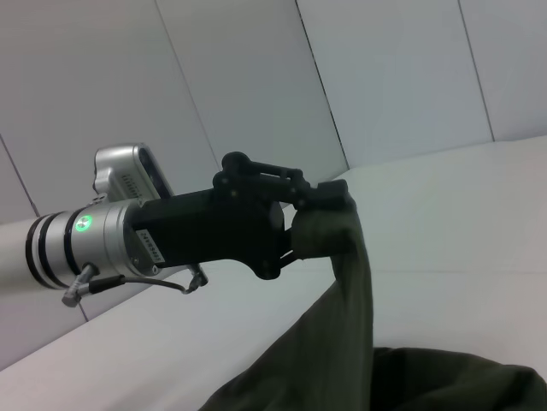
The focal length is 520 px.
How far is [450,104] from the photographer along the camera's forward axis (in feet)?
3.737

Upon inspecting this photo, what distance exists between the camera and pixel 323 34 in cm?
128.2

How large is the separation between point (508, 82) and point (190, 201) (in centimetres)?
85.7

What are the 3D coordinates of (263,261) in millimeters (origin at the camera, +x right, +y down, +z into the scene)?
(-12, 43, 409)

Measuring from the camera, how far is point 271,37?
1247 mm

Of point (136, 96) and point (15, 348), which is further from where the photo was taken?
point (136, 96)

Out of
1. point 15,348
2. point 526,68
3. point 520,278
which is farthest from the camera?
point 526,68

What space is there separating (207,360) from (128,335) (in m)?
0.227

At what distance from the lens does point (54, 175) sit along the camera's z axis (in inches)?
35.53

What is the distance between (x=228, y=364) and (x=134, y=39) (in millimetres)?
701

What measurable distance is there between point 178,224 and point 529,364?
28.9 cm

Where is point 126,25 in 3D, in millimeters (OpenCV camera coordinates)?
(-291, -350, 1005)

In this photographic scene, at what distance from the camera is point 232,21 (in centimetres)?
117.6

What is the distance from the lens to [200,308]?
0.780 metres

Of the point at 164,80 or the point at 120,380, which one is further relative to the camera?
the point at 164,80

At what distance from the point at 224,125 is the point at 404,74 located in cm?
42.4

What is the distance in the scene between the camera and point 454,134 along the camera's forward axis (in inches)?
45.79

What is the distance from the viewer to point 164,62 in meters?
1.057

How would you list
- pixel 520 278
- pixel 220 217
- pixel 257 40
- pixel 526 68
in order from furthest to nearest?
pixel 257 40
pixel 526 68
pixel 520 278
pixel 220 217

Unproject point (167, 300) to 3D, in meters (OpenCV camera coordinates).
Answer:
(-0.188, 0.156, 0.880)

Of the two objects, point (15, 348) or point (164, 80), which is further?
point (164, 80)

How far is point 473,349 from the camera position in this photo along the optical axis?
44.4 cm

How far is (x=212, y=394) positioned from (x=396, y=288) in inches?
9.42
